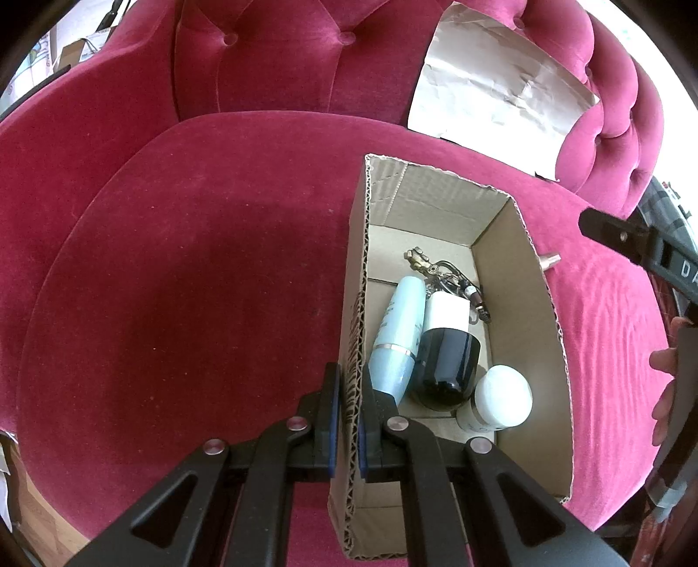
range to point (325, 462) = 66 mm
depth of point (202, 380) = 145 mm
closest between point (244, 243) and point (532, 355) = point (532, 355)
